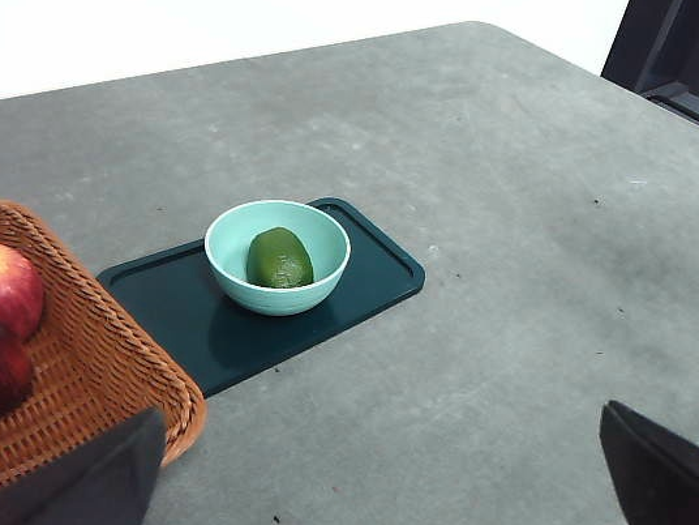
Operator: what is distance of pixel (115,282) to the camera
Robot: 21 inches.
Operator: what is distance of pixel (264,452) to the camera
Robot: 17 inches.
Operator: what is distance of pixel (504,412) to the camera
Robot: 18 inches.
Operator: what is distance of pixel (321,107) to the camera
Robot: 33 inches.
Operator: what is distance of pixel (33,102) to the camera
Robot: 29 inches.
